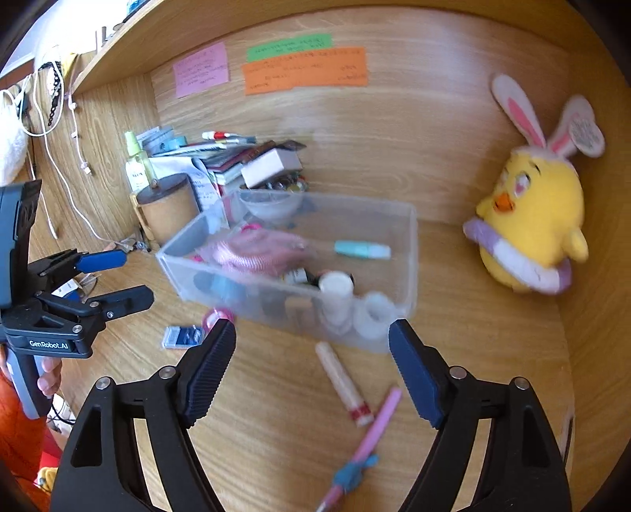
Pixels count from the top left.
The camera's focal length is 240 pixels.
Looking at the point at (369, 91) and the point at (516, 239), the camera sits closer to the point at (516, 239).
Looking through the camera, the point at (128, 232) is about 43.3 cm away.
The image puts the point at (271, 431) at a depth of 16.2 cm.
